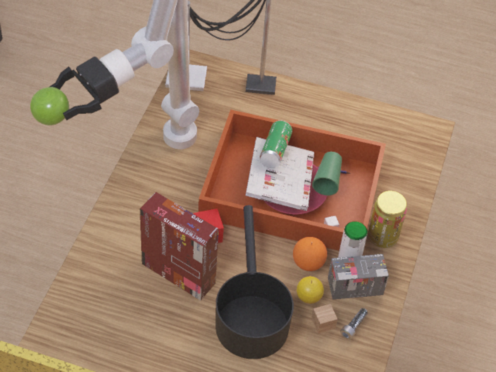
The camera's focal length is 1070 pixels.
What distance is the box at 178,246 from the camera at (meters)? Number only. -> 2.34
Between the spot at 426,66 and the book at 282,177, which is at greater depth? -> spot at 426,66
In this picture, how far from the camera is the cup at 328,174 (meters)? Number only. -> 2.57
i need the depth for the spot at 245,277
In meters, please. Number only. -> 2.39
Give me the direct distance from the box at 178,246 to the jar at 387,219. In meters, please. Number only. -> 0.49
